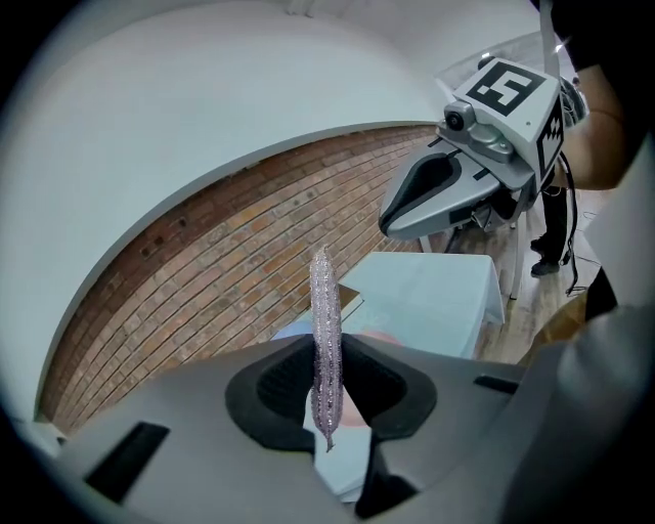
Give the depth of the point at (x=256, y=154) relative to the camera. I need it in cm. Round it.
49 cm
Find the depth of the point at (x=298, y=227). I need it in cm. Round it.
70 cm
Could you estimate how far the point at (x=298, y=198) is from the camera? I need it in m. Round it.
0.70 m
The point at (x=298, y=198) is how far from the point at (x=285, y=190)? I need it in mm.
70 mm
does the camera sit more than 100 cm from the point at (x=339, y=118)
no
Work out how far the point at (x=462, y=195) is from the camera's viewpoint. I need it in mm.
94 mm
